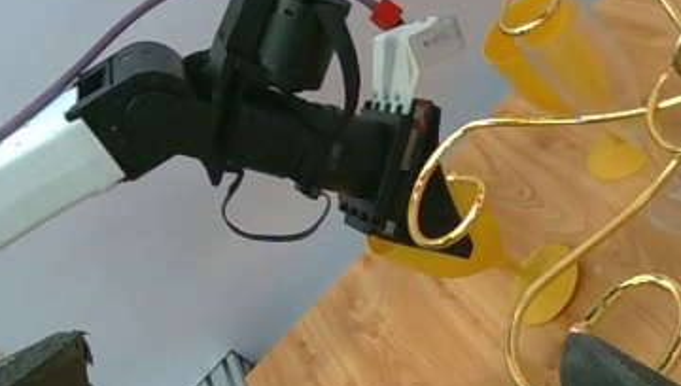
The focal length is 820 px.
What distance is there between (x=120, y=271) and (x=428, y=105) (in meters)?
0.501

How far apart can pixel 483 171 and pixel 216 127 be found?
1.401 ft

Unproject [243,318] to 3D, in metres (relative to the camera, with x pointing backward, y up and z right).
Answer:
(-0.990, -0.155, -0.118)

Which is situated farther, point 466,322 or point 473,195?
point 466,322

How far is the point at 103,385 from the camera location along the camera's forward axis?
0.964 metres

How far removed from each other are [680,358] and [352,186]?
265 millimetres

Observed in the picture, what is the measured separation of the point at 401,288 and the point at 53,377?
0.726m

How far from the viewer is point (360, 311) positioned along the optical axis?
87.3 centimetres

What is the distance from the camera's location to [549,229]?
2.442 ft

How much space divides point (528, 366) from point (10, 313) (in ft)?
1.861

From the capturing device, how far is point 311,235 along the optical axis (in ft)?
3.204

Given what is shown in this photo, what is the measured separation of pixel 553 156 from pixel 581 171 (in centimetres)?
4.8

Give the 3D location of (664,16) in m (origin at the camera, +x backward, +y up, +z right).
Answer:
(-0.813, 0.175, 0.324)

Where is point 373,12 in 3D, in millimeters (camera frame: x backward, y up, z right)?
(-578, 126, 24)

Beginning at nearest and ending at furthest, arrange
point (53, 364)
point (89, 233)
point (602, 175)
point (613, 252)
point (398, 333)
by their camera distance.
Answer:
point (53, 364) < point (613, 252) < point (602, 175) < point (398, 333) < point (89, 233)

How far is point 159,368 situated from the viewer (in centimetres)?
97.9

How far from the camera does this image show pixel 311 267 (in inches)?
39.07

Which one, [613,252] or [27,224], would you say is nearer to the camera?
[27,224]

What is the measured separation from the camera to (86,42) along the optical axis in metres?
0.813

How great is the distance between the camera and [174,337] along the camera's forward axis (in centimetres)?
97.2

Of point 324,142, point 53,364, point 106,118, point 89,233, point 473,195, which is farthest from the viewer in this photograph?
point 89,233

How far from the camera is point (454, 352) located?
73.2 cm

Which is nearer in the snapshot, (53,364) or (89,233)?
(53,364)
